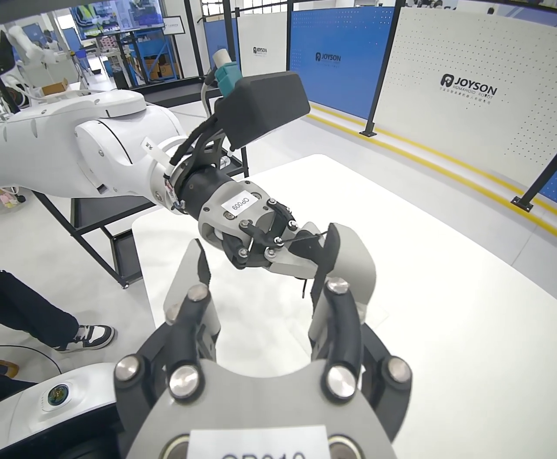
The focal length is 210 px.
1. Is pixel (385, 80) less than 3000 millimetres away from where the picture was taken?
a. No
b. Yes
b
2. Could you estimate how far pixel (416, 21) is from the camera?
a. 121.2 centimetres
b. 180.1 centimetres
a
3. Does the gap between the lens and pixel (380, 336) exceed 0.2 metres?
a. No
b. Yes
b
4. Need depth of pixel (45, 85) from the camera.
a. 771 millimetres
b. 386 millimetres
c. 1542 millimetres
c
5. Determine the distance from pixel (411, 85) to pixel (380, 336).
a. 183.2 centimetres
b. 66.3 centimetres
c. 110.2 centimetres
a
